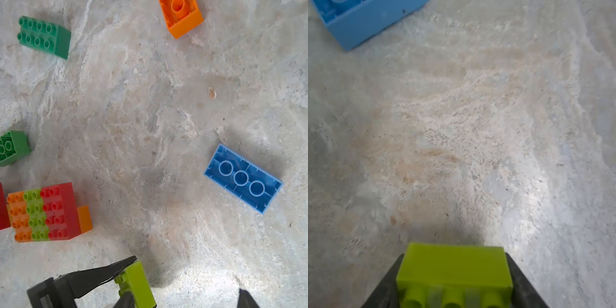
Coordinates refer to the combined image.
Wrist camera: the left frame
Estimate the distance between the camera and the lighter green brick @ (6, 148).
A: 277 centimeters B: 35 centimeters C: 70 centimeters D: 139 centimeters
B
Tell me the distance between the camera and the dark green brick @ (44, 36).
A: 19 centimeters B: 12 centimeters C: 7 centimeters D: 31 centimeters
D
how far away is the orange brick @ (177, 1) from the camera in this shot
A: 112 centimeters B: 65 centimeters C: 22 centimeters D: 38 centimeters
C
